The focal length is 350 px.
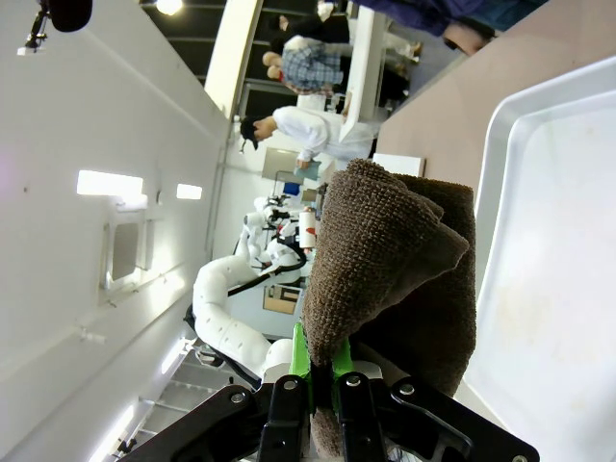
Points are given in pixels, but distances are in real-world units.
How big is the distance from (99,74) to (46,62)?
602 mm

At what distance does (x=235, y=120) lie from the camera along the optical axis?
530.7 centimetres

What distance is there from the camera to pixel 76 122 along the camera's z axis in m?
1.928

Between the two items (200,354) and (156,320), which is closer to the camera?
(200,354)

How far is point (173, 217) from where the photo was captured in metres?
4.102

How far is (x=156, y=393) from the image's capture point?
3.921m

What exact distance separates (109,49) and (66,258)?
5.094 ft

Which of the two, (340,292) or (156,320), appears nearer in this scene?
(340,292)

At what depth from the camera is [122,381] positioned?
10.039ft

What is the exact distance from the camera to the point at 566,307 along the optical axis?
24.2 centimetres

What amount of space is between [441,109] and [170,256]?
4065 millimetres

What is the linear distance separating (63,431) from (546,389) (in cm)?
305.2

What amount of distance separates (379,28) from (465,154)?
1681 mm

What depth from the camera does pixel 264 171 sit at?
539.9 centimetres

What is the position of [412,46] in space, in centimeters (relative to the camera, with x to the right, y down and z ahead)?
(115.0, -208.9, 337.5)

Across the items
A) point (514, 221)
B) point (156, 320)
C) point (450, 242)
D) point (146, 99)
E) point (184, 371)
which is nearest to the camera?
point (450, 242)

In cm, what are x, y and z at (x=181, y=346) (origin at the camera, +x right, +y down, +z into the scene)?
(-189.5, 165.5, 488.9)

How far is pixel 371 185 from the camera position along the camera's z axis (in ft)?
0.365

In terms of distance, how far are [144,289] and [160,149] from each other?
58.99 inches

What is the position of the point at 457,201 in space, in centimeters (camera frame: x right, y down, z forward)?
(6.0, -1.4, 13.2)

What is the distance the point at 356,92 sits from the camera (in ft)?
5.929

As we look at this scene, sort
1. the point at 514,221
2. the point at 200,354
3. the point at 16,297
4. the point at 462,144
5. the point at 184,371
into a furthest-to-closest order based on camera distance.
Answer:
the point at 184,371 → the point at 200,354 → the point at 16,297 → the point at 462,144 → the point at 514,221

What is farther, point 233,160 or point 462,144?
point 233,160
